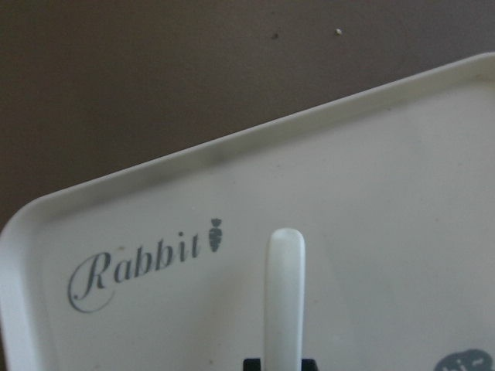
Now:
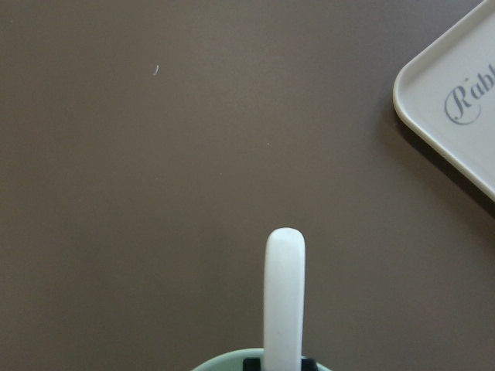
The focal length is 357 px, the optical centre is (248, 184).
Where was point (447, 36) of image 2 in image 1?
[127, 178]
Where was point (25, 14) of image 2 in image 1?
out of view
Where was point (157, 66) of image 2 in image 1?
out of view
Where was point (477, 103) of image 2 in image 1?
[113, 287]
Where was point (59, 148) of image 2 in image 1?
out of view
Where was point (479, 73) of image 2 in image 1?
[141, 246]
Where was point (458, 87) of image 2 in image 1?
[105, 254]
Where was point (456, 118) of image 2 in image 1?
[76, 298]
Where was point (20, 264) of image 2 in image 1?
out of view
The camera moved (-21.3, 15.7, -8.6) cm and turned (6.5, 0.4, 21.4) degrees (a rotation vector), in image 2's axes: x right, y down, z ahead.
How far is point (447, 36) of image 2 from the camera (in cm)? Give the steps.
Same point in image 1: (127, 178)
Lens distortion: small
With the camera's turn undone = (127, 178) rotated by (-6.5, -0.4, -21.4) degrees = (137, 264)
Disparity in x = 137 - 447 = -310 px
Pixels from centre = 137 - 248 = -111 px
Depth = (focal length * move right - pixels from centre * move ahead) / disparity = (357 * (-21.3) - (-111) * (-8.6)) / (-310) = (-7604.1 - 954.6) / (-310) = -8558.7 / (-310) = 27.6 cm
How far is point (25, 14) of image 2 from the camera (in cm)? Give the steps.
Same point in image 1: out of view, so can't triangulate
Depth by eye ~ 36.4 cm
